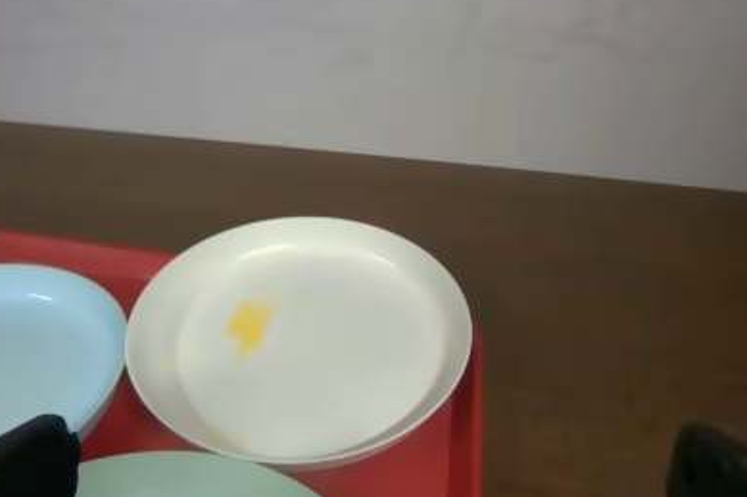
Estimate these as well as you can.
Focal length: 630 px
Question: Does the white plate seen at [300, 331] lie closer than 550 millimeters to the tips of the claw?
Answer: yes

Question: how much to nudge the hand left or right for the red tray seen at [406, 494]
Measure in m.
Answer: right: 0.016 meters

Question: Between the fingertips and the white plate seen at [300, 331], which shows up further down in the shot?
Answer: the fingertips

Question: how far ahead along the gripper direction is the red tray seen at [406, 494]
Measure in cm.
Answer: 13.2 centimeters

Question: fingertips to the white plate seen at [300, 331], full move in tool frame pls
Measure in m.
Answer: left: 0.041 meters / down: 0.136 meters / forward: 0.231 meters

